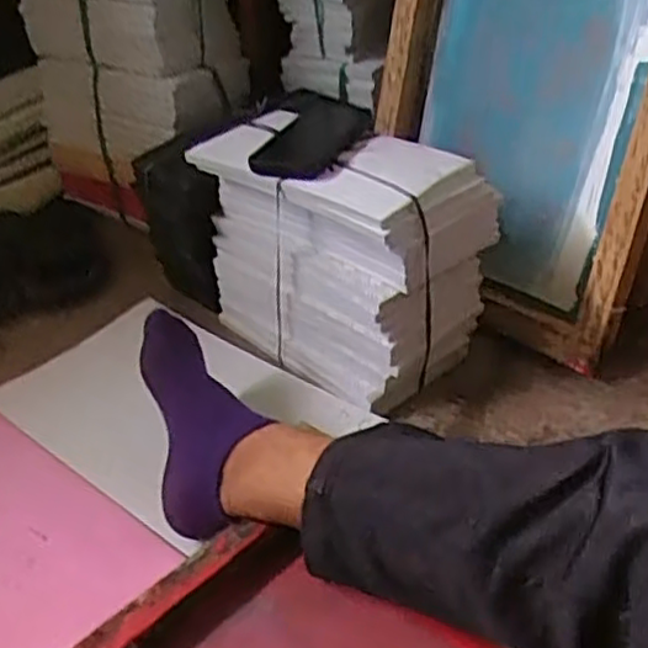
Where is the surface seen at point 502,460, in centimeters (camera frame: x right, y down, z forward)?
(13.6, 10.4, 61.5)

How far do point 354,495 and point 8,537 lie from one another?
1.153 ft

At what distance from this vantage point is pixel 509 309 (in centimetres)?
91.4

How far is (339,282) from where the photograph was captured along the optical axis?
0.842 metres

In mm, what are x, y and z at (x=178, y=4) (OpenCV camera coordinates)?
(-192, -421, 1094)

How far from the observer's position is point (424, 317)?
2.750ft

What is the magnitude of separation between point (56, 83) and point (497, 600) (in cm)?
92.7

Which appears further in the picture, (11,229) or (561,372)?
(11,229)

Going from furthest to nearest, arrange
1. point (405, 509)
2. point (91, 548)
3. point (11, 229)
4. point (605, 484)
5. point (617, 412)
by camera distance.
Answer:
point (11, 229), point (617, 412), point (91, 548), point (405, 509), point (605, 484)

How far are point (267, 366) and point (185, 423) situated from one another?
0.169m

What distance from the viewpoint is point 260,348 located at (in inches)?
38.39

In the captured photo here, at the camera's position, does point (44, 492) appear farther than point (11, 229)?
No

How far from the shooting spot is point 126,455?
0.797 m

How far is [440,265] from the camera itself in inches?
32.33

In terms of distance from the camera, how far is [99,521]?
0.775 metres

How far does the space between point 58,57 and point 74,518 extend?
66.2 centimetres

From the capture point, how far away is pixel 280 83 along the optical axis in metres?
1.150

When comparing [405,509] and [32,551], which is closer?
[405,509]

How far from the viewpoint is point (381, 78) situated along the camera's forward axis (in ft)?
3.577

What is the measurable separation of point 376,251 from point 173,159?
0.283 m

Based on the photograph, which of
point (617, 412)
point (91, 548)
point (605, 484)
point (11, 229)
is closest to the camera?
point (605, 484)

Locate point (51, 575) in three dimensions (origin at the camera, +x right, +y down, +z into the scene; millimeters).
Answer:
(-246, 227, 732)

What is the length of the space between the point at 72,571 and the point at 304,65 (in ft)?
2.345
